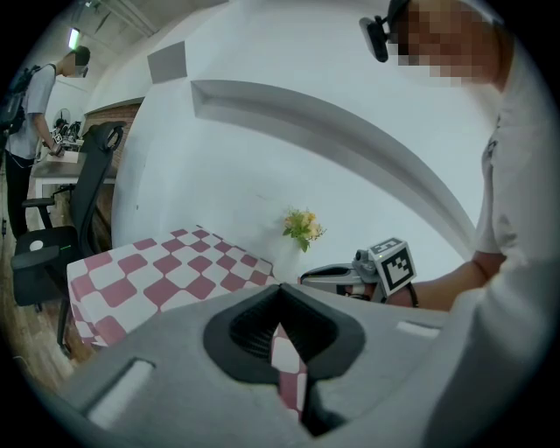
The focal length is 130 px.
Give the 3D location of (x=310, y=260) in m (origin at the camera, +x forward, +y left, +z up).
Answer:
(0.638, -0.148, -0.189)

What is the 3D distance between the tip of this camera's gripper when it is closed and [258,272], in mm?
469

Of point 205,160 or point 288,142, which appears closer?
point 288,142

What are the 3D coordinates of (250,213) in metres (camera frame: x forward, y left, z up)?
(0.635, 0.146, 0.043)

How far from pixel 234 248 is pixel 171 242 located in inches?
11.32

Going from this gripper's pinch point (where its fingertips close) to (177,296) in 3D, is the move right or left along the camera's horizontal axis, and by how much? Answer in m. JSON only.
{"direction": "left", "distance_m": 0.277}

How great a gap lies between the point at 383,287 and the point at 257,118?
2.599 ft

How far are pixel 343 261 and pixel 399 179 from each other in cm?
51.7

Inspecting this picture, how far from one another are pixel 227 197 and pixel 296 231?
15.49 inches

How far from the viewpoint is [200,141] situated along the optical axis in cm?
60.8

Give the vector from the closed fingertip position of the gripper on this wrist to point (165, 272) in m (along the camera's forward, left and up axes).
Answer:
(0.197, 0.350, -0.096)

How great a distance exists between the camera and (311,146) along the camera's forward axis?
21.93 inches

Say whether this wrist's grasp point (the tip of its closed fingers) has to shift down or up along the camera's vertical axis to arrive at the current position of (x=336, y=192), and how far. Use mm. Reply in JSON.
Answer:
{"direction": "up", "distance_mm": 196}

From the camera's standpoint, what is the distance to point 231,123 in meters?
0.577

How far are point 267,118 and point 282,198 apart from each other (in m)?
0.414

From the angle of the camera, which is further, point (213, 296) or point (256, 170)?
point (256, 170)

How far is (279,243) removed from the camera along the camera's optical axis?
0.641m

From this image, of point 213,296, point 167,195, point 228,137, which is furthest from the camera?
point 167,195

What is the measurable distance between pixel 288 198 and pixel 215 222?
403mm

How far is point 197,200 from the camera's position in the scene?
2.158 feet

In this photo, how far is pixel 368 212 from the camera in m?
0.571

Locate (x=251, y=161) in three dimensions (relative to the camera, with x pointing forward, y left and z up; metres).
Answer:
(0.597, 0.140, 0.297)

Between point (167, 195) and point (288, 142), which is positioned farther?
point (167, 195)

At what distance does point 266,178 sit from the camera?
0.602 metres

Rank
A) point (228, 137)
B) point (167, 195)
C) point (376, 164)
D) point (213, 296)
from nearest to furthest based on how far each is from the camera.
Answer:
point (213, 296), point (376, 164), point (228, 137), point (167, 195)

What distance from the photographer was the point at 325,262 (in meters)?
0.630

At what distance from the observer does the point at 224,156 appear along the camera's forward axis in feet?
1.991
